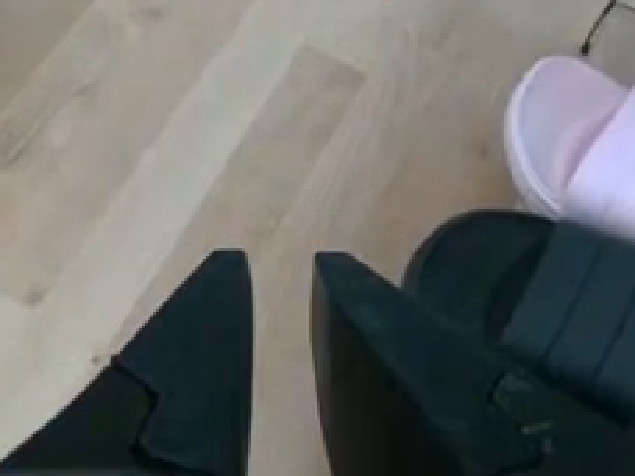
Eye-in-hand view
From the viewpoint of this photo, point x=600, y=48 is 26 inches away.
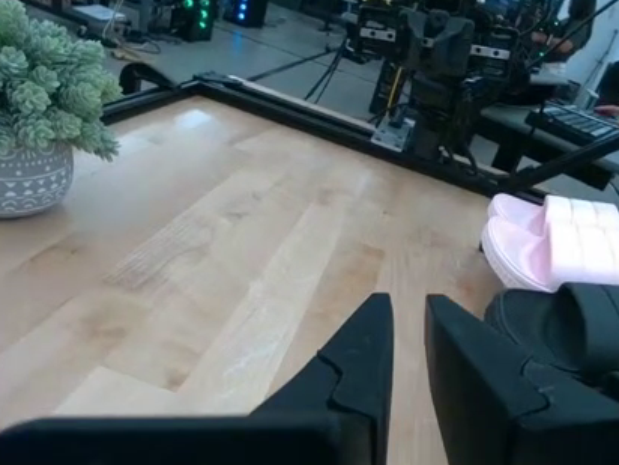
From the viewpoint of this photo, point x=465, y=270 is 19 inches away.
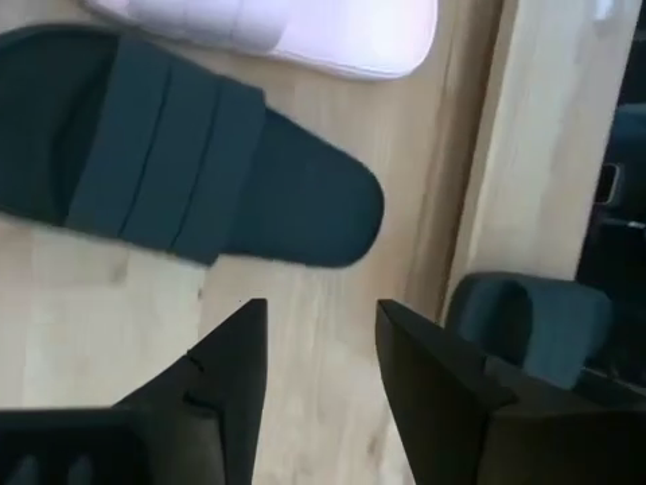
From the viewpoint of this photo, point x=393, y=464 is 16 inches away.
